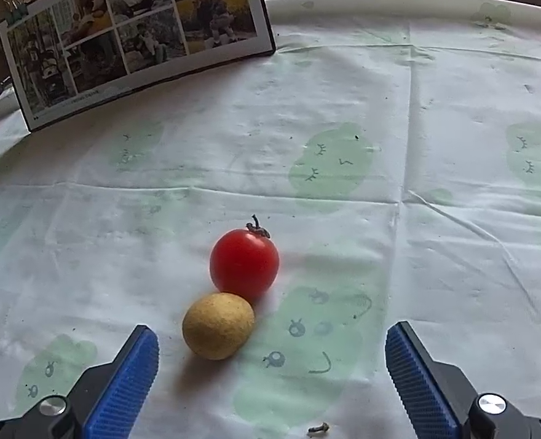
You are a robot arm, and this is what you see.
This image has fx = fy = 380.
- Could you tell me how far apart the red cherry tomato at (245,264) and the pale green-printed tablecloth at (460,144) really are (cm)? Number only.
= 14
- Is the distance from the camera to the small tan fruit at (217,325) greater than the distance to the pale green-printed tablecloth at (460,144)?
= no
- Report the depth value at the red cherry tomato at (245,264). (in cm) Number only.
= 15
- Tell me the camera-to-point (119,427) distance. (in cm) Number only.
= 8
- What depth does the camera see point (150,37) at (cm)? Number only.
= 32
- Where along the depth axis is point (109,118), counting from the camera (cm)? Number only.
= 32
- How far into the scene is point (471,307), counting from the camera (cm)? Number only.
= 13
